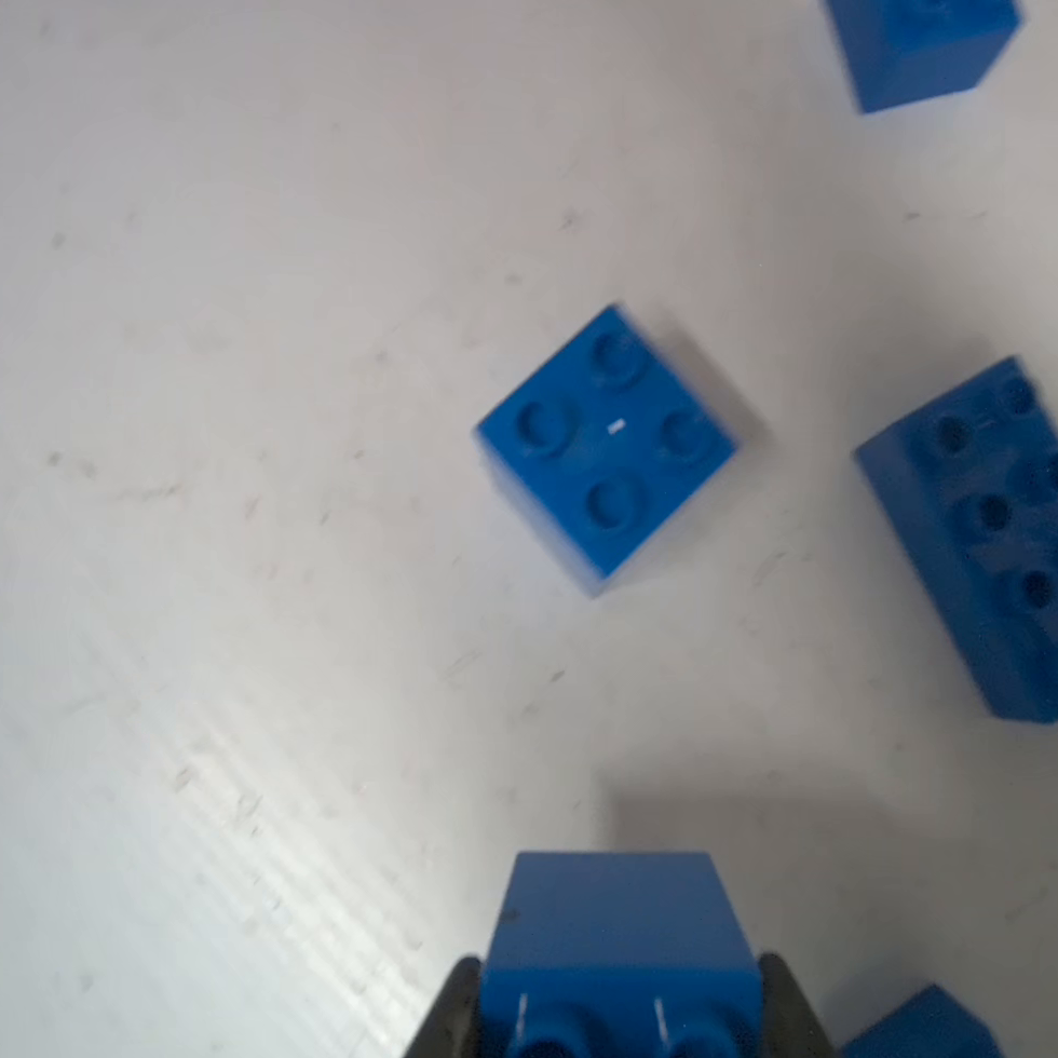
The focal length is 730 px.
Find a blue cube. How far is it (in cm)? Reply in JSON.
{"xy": [605, 446], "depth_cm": 11.8}
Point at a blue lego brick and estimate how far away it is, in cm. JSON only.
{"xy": [614, 939], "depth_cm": 8.7}
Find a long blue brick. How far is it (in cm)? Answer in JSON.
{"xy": [1013, 541], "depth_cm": 14.5}
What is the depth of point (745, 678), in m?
0.155
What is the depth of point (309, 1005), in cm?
14.1
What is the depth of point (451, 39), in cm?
16.3
